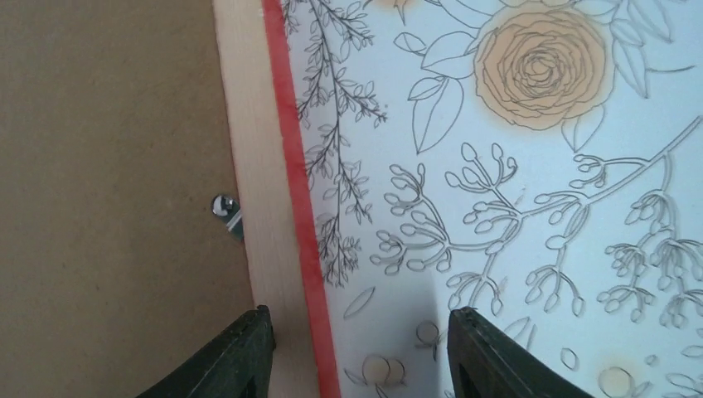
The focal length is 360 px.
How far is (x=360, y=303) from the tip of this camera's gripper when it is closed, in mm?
20

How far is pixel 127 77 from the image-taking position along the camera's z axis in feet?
0.409

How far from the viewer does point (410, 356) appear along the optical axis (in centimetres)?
11.2

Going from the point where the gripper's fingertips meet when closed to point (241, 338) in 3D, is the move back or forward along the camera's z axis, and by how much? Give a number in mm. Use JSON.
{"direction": "back", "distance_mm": 22}

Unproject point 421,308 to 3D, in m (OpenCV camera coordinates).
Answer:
(0.021, 0.035, 0.112)

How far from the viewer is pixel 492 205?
4.33 inches

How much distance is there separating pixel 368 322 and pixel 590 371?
67 mm

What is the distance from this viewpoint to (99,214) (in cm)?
12.4

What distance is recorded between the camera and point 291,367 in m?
0.106

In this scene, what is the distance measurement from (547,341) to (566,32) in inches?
3.68

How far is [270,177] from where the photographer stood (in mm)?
111

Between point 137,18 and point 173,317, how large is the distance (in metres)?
0.104

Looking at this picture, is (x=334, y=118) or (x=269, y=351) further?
(x=334, y=118)

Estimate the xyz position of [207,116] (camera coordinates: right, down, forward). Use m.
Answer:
(-0.049, -0.027, 0.120)

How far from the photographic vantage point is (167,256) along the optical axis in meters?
0.120

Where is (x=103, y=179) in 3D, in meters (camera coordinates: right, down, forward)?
(-0.087, -0.006, 0.124)

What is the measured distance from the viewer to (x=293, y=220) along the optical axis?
110 mm

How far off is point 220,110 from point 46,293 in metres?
0.090

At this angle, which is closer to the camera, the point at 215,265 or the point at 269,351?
the point at 269,351

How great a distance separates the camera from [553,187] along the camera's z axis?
107 millimetres

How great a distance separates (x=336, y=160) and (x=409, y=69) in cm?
3.7

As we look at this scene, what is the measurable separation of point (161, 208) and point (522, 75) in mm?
125

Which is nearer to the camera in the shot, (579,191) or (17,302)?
(579,191)

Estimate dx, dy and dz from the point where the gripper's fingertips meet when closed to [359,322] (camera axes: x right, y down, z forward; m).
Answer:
(0.000, 0.006, 0.020)

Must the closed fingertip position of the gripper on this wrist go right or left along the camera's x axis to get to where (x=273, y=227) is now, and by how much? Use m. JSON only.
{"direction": "left", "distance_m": 0.026}
